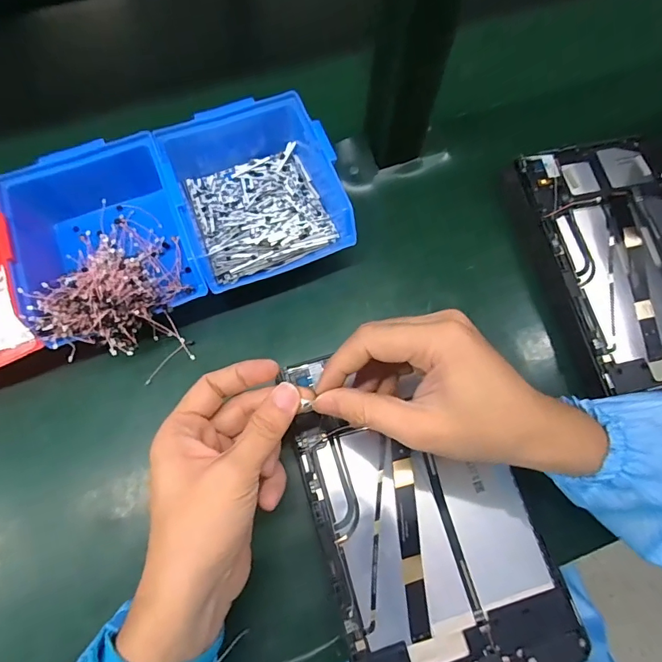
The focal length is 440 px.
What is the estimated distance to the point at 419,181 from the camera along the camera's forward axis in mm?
410

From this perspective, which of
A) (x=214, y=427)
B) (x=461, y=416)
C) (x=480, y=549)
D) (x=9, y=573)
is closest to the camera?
(x=461, y=416)

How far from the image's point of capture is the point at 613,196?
1.255ft

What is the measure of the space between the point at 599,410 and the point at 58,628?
390mm

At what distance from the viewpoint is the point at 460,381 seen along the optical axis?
230 millimetres

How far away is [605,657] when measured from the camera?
0.430 m

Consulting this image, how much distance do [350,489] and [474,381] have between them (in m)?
0.135

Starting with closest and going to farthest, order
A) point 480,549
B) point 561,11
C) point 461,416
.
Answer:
1. point 461,416
2. point 480,549
3. point 561,11

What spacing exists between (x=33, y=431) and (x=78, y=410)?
3.4 centimetres

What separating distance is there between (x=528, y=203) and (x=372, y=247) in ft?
0.459

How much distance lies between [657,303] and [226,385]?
1.119ft

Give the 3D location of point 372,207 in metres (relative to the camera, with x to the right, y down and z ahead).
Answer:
(0.038, -0.113, 0.399)

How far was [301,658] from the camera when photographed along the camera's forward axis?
29.2 cm

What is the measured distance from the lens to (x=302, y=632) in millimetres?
304

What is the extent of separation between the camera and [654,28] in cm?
50.8

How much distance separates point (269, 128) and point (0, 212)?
0.720 feet

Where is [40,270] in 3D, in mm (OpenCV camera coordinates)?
(-225, -47, 338)

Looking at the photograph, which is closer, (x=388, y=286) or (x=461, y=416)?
(x=461, y=416)

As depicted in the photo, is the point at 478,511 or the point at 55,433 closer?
the point at 55,433

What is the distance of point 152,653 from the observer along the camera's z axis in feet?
0.687

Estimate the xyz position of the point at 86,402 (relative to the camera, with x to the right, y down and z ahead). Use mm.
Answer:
(-191, 56, 343)

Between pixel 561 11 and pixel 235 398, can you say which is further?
pixel 561 11

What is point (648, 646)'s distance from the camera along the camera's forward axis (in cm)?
83.9
